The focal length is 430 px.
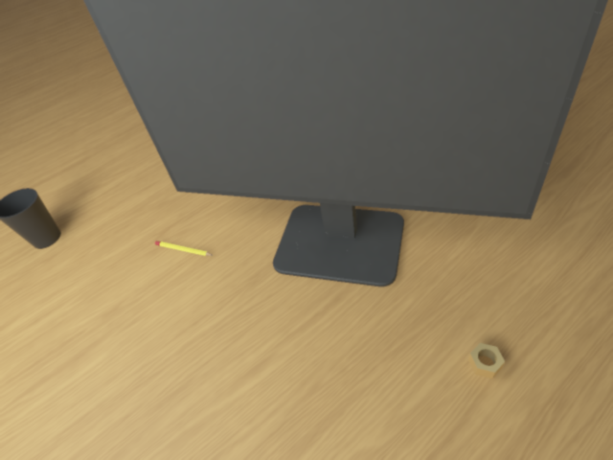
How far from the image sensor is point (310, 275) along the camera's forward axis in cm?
73.4

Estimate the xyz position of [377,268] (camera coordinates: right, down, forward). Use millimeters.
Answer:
(121, 66, 722)

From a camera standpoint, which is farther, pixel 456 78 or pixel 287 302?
pixel 287 302

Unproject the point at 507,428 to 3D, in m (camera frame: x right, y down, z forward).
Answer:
(0.254, 0.251, 0.539)

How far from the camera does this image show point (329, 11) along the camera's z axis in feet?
1.567

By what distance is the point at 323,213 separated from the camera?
743 millimetres

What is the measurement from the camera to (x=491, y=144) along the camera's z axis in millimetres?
549

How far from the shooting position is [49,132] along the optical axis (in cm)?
121.6

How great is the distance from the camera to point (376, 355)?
630 mm

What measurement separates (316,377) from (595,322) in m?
0.410

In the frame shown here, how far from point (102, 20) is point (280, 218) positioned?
1.448ft

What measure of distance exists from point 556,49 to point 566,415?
43.9cm

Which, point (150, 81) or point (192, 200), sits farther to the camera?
point (192, 200)

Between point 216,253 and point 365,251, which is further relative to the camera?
point 216,253

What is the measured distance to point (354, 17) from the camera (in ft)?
1.559

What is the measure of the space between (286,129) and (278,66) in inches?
3.78

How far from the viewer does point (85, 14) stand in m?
1.879
